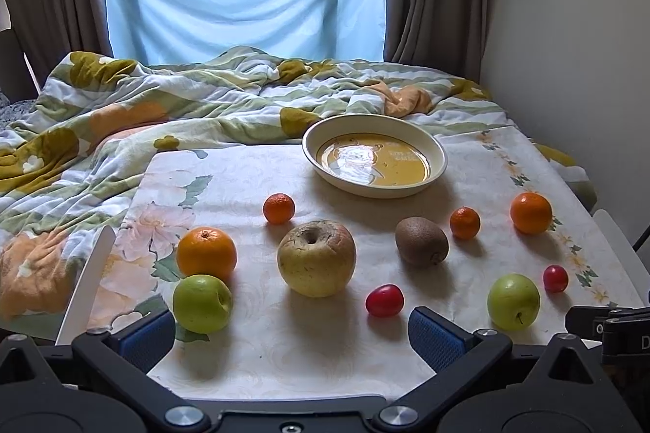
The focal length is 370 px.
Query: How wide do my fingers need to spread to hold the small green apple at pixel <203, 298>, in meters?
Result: about 0.051 meters
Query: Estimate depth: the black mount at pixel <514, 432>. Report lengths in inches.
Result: about 1.9 inches
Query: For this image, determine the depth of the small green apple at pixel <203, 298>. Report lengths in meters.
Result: about 0.286 meters
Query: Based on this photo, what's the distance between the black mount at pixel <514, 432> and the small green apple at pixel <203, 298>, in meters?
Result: about 0.262 meters
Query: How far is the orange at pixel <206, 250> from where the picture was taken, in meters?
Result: about 0.327 meters
